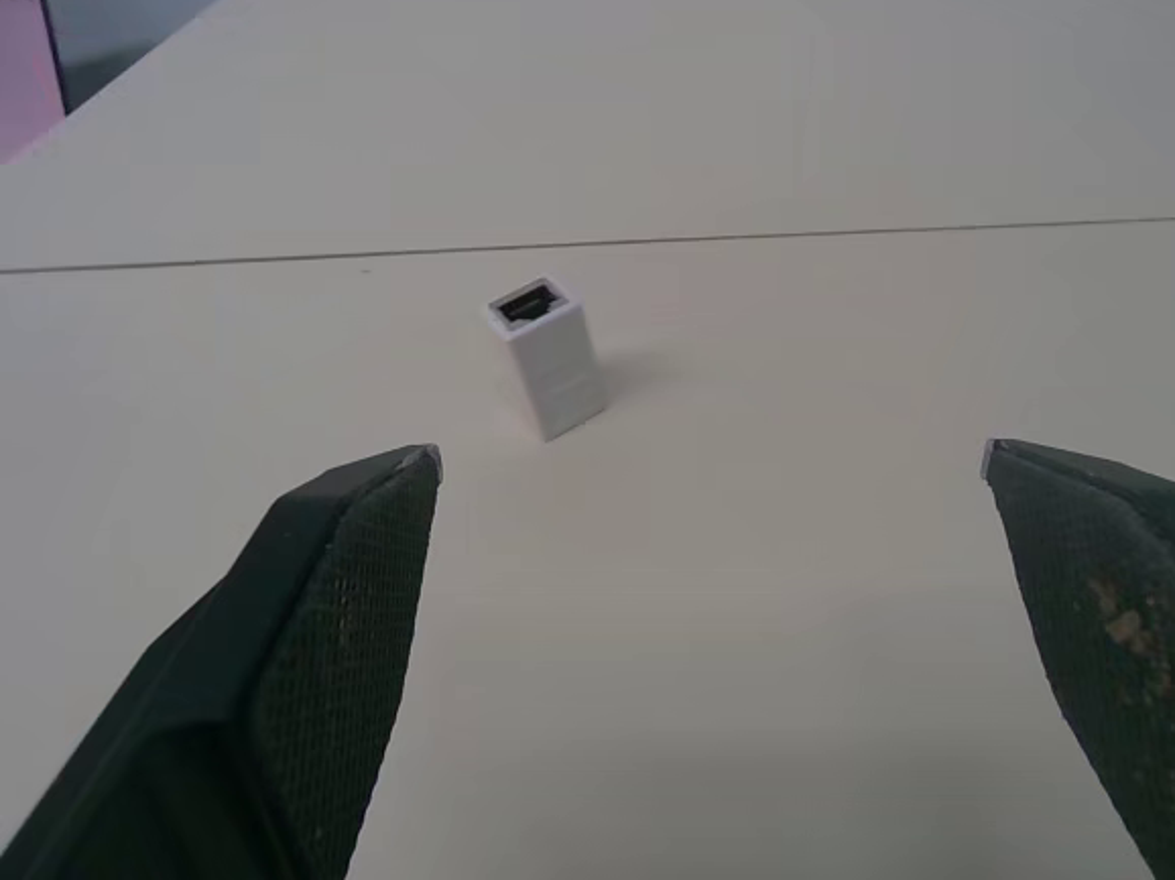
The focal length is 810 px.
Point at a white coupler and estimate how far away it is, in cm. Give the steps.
Position in the image: (545, 354)
Edge pixels: (524, 286), (584, 422)
Apparent span = sqrt((584 - 524)^2 + (422 - 286)^2) = 149 px
True span: about 3.8 cm
Depth = focal length * true span / apparent span = 810 * 3.8 / 149 = 20.7 cm
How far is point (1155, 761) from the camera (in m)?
0.068
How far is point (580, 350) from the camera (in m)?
0.199
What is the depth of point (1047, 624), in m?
0.086
